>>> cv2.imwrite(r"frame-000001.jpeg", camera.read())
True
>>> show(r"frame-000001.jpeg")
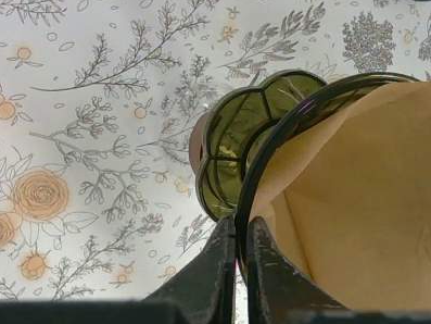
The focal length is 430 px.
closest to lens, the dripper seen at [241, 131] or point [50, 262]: The dripper seen at [241, 131]
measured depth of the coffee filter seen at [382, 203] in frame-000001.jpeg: 19cm
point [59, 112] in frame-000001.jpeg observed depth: 32cm
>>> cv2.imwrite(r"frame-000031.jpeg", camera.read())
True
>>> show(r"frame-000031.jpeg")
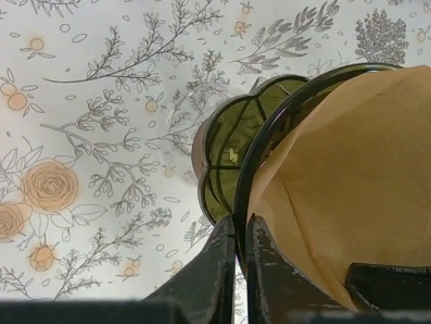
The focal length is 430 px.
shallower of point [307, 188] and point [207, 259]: Point [207, 259]
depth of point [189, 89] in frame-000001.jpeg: 35cm
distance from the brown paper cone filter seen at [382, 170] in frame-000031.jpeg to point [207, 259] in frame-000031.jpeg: 12cm
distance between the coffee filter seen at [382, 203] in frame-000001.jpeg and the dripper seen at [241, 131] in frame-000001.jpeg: 7cm
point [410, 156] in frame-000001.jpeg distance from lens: 17cm
